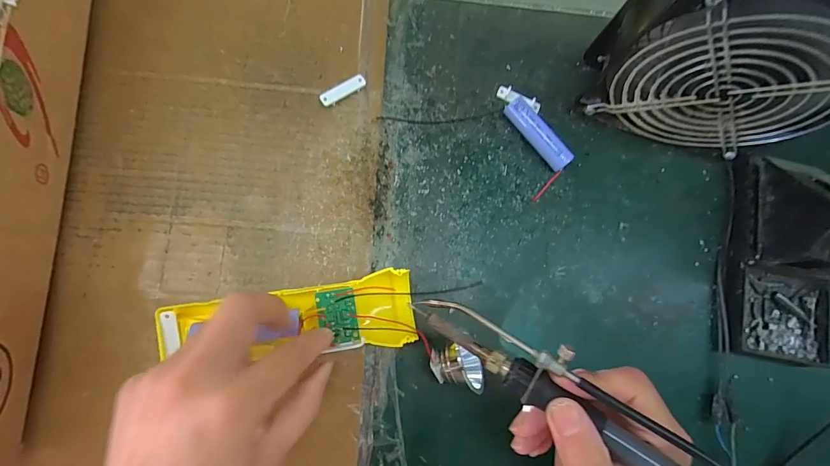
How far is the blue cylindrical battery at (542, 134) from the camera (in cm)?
31.4
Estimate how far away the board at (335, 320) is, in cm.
26.4
